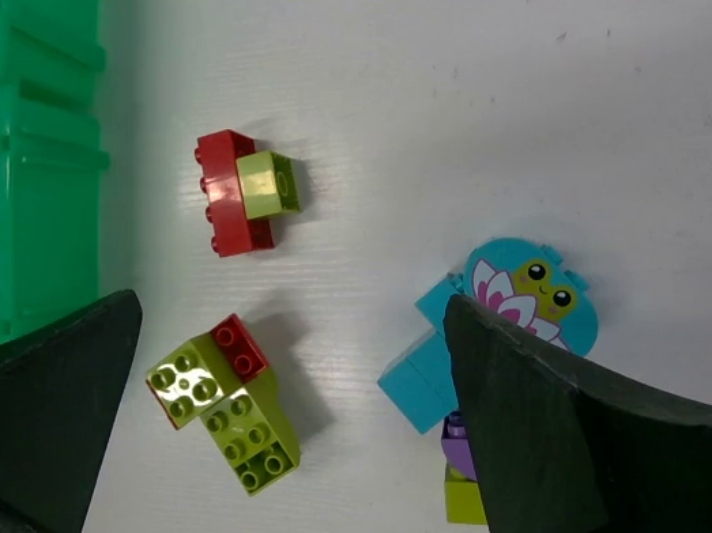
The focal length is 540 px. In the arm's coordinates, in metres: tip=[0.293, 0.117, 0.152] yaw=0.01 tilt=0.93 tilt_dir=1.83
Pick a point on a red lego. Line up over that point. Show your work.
Red lego: pixel (238, 234)
Going straight down, the gripper lands at: (385, 278)
Error right in the image ≈ -0.068 m
Error up in the image ≈ 0.023 m
Image right, in the arm's axes = (cos(yaw), sin(yaw)) = (cos(0.01), sin(0.01)) = (1.000, 0.010)
Image up, in the arm's axes = (-sin(yaw), cos(yaw)) = (-0.010, 1.000)
Move = error right * image right + error up * image up = -0.068 * (1.000, 0.010) + 0.023 * (-0.010, 1.000) = (-0.068, 0.022) m
New position = tip + move = (0.293, 0.117) + (-0.068, 0.022) = (0.225, 0.139) m
Length of the move = sqrt((-0.068)^2 + 0.022^2) = 0.071 m
Lined up before the move (within 0.02 m)? 0.071 >= 0.02, so no
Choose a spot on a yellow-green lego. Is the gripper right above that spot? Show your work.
Yellow-green lego: pixel (193, 378)
Going straight down, the gripper lands at: (385, 278)
Error right in the image ≈ -0.079 m
Error up in the image ≈ -0.045 m
Image right, in the arm's axes = (cos(yaw), sin(yaw)) = (cos(0.01), sin(0.01)) = (1.000, 0.010)
Image up, in the arm's axes = (-sin(yaw), cos(yaw)) = (-0.010, 1.000)
Move = error right * image right + error up * image up = -0.079 * (1.000, 0.010) + (-0.045) * (-0.010, 1.000) = (-0.079, -0.046) m
New position = tip + move = (0.293, 0.117) + (-0.079, -0.046) = (0.214, 0.071) m
Length of the move = sqrt((-0.079)^2 + (-0.046)^2) = 0.091 m
Lined up (within 0.02 m)? 0.091 >= 0.02, so no
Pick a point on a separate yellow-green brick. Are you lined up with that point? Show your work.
Separate yellow-green brick: pixel (463, 492)
Going straight down, the gripper lands at: (385, 278)
Error right in the image ≈ 0.041 m
Error up in the image ≈ -0.095 m
Image right, in the arm's axes = (cos(yaw), sin(yaw)) = (cos(0.01), sin(0.01)) = (1.000, 0.010)
Image up, in the arm's axes = (-sin(yaw), cos(yaw)) = (-0.010, 1.000)
Move = error right * image right + error up * image up = 0.041 * (1.000, 0.010) + (-0.095) * (-0.010, 1.000) = (0.042, -0.095) m
New position = tip + move = (0.293, 0.117) + (0.042, -0.095) = (0.335, 0.022) m
Length of the move = sqrt(0.042^2 + (-0.095)^2) = 0.104 m
Lined up (within 0.02 m)? 0.104 >= 0.02, so no
